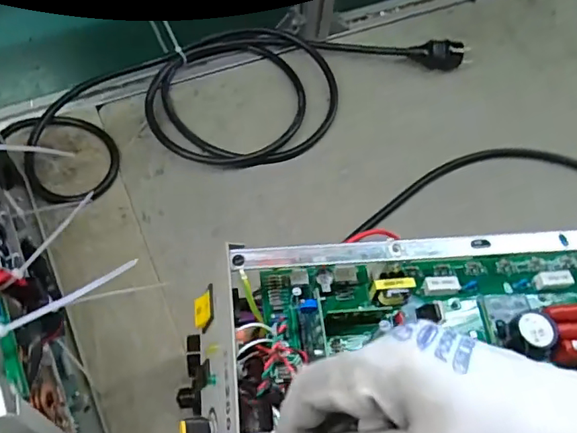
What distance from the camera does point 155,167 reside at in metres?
0.641

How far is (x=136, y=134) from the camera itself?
0.667 meters

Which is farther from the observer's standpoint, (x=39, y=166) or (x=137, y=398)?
(x=39, y=166)

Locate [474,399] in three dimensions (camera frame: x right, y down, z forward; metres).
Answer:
(0.068, 0.067, 0.198)

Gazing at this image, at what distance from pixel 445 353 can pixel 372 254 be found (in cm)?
12.5

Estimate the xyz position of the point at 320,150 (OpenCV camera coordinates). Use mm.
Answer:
(41, -83, 675)

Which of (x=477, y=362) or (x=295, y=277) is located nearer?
(x=477, y=362)

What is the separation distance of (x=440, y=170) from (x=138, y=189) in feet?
1.187

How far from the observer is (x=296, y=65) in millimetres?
730

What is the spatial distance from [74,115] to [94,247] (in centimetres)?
20.3

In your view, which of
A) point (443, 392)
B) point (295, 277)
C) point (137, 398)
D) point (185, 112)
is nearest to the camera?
point (443, 392)

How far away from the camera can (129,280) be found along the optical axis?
56.0 centimetres

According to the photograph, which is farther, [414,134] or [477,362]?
[414,134]

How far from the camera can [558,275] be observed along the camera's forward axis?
369 millimetres

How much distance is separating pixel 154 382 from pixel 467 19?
0.688m

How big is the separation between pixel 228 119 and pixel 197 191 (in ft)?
0.381

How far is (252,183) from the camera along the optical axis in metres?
0.644

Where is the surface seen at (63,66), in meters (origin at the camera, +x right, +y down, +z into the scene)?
(-0.333, -0.223, 0.761)

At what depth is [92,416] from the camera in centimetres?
47.3

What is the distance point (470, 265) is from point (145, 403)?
1.077 feet

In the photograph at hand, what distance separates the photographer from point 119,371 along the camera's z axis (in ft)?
1.684

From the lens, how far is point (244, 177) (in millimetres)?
647

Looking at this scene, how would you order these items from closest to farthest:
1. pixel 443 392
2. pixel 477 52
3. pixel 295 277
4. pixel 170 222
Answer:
pixel 443 392
pixel 295 277
pixel 170 222
pixel 477 52
